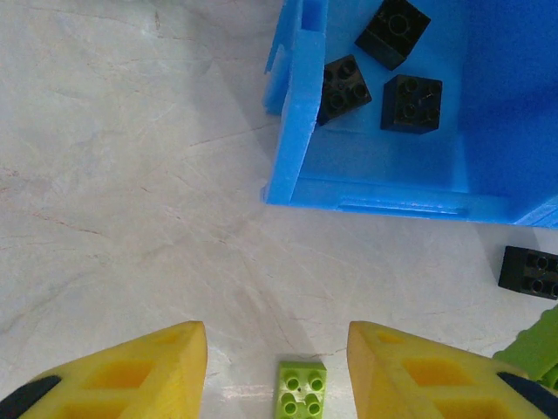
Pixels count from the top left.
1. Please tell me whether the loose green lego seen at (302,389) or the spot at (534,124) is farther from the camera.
the loose green lego seen at (302,389)
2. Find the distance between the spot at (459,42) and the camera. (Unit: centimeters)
approximately 24.1 cm
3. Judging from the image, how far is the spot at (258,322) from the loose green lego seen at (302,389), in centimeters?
approximately 5.2 cm
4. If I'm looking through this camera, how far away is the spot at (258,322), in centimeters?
approximately 23.0 cm
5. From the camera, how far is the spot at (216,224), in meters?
approximately 0.225 m
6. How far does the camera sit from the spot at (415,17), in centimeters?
approximately 21.5 cm
